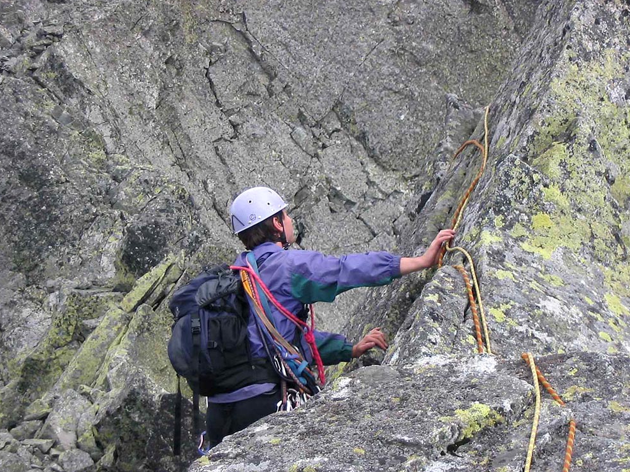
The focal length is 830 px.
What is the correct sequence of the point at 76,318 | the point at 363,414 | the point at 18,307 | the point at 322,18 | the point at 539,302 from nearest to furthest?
the point at 363,414, the point at 539,302, the point at 76,318, the point at 18,307, the point at 322,18

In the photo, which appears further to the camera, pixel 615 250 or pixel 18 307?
pixel 18 307

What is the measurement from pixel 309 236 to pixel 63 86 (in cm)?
568

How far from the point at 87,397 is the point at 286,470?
21.1ft

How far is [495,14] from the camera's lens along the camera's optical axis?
1917 centimetres

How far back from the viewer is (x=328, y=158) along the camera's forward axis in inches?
714

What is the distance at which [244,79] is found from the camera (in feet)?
58.9

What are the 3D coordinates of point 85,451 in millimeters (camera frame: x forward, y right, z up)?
(8487, -2353, -2213)

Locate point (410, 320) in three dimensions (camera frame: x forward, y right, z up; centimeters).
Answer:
(524, 61, -54)

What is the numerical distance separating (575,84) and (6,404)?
7655mm

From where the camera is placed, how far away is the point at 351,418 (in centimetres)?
360

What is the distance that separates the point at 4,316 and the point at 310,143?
7523 millimetres

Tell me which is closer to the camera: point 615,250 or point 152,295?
point 615,250

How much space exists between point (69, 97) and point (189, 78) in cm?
283

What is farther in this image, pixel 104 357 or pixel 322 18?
pixel 322 18

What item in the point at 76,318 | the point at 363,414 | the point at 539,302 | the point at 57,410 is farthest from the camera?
the point at 76,318

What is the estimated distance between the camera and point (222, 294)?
518 cm

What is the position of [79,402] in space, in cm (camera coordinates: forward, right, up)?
(906, -258, -182)

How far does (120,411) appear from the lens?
8352 mm

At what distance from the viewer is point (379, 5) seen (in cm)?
1885

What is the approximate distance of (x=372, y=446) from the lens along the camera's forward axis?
331 cm

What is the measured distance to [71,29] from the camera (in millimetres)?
16220

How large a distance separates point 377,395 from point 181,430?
488cm
